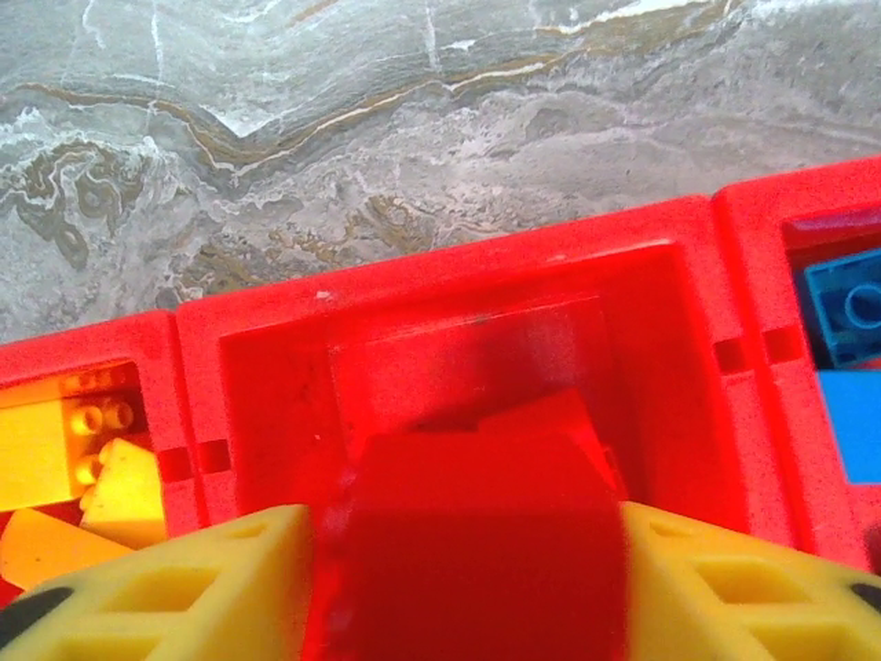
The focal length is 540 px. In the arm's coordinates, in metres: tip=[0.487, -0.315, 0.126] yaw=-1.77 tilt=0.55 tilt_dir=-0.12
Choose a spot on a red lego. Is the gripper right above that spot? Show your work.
Red lego: at (475, 530)
Where the gripper would land: (454, 534)
Gap right in the picture ≈ 0.004 m
Gap up in the picture ≈ 0.004 m
Picture right, in the arm's axes = (cos(yaw), sin(yaw)) = (cos(-1.77), sin(-1.77)) = (-0.198, -0.980)
Picture up, in the arm's axes = (-sin(yaw), cos(yaw)) = (0.980, -0.198)
Move = gap right × picture right + gap up × picture up = 0.004 × (-0.198, -0.980) + 0.004 × (0.980, -0.198) = (0.003, -0.005) m
Target = tip + move = (0.487, -0.315) + (0.003, -0.005) = (0.490, -0.320) m
Distance to move = √(0.003² + (-0.005)²) = 0.006 m
Lined up (within 0.02 m)? 0.006 < 0.02, so yes
